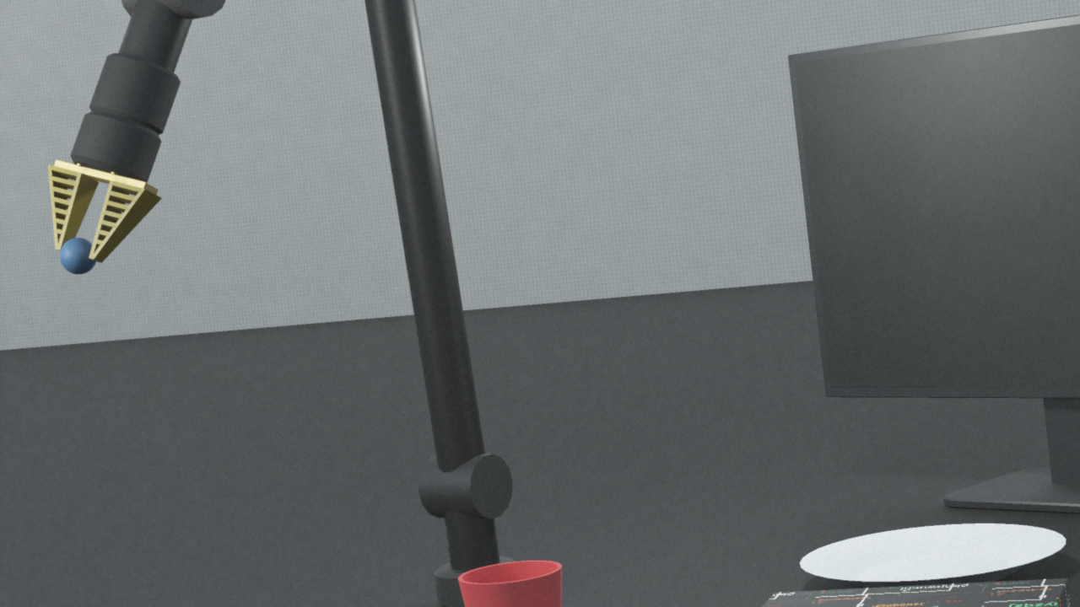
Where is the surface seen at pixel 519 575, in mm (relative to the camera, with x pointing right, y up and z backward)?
(-16, -212, -1789)

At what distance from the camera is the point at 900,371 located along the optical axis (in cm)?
244.4

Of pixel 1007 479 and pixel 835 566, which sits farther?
pixel 1007 479

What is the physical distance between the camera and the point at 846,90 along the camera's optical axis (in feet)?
8.018

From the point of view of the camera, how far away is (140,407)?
4.308m

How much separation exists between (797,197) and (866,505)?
9.897ft

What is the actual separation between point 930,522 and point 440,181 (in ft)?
1.974

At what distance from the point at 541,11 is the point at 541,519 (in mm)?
3169

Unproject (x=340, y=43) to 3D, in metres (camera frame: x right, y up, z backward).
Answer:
(-0.505, 0.658, -5.801)

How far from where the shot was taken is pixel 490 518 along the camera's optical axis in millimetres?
2109

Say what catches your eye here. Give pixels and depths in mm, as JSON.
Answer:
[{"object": "plate", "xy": [933, 555], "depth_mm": 2082}]

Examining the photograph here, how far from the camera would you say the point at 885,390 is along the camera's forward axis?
2463 mm

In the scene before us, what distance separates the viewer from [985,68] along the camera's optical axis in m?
2.311

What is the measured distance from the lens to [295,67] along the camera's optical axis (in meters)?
5.861

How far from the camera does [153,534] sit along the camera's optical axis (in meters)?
2.775

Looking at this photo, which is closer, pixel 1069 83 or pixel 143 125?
pixel 143 125

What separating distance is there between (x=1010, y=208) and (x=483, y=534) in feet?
2.104
